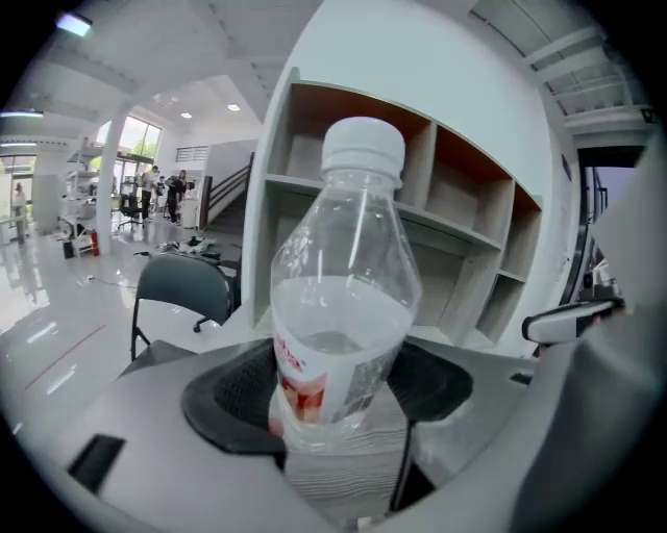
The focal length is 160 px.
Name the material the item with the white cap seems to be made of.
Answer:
Clear plastic
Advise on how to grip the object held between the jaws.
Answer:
Squeeze it gently, since its thin walls could buckle under too much force.
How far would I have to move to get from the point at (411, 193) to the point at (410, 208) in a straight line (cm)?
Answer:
7.5
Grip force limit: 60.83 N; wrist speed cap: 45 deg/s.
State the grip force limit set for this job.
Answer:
60.83 N
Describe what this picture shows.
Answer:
A gripper with black pads holds a clear bottle with a white cap in front of empty shelves, with a dark folding chair and people in a bright, open room behind.
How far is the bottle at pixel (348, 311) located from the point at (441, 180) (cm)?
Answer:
53.2
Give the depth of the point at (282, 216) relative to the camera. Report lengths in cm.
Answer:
39.2
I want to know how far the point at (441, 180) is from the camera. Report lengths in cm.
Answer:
37.6
